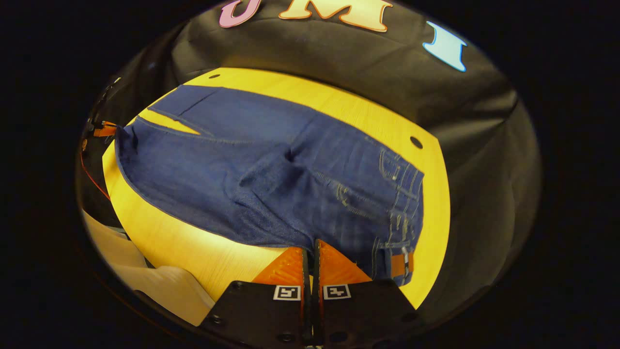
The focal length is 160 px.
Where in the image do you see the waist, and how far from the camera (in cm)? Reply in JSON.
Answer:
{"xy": [402, 213], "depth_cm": 24.8}

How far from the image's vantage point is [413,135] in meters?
0.390

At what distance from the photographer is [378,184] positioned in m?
0.276

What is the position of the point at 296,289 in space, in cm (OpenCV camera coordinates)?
(-0.8, 7.1, 6.6)

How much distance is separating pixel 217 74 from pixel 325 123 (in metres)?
0.604

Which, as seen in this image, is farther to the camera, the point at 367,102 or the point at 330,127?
the point at 367,102

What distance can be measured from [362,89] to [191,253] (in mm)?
640

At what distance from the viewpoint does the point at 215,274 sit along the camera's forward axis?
0.513ft

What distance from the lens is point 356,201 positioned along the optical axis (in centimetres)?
24.9

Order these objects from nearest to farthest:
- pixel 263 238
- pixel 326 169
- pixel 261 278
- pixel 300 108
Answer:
pixel 261 278 → pixel 263 238 → pixel 326 169 → pixel 300 108

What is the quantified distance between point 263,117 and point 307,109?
115 mm

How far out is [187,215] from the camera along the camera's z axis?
7.44 inches

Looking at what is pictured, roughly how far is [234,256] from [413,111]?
631mm

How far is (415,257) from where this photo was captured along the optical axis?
20.7 centimetres

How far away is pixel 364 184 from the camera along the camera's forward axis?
0.271m

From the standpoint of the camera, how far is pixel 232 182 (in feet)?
0.759

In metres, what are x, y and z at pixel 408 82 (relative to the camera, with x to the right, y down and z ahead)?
(0.293, -0.329, 0.308)
